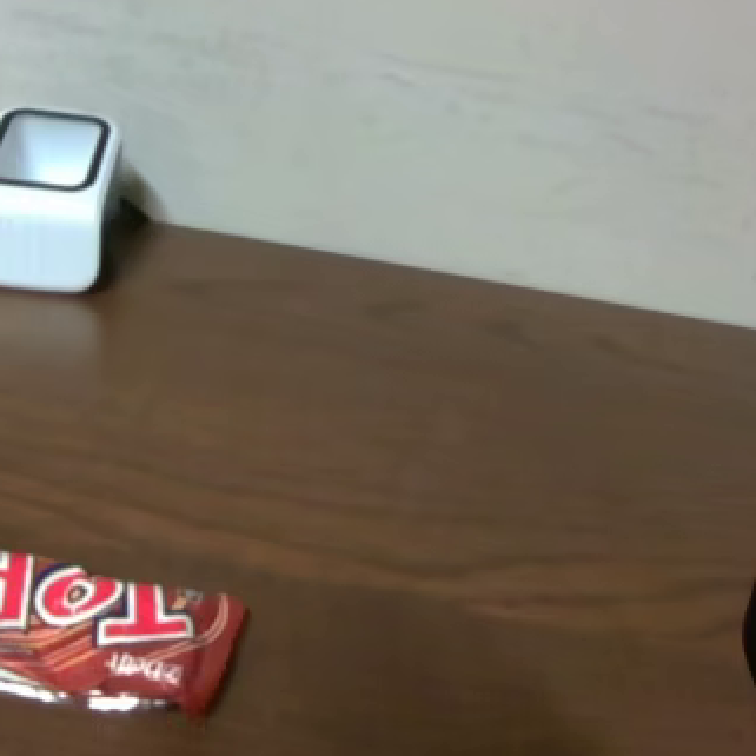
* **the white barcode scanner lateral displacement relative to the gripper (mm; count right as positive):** -188
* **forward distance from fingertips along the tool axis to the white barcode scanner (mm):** 382
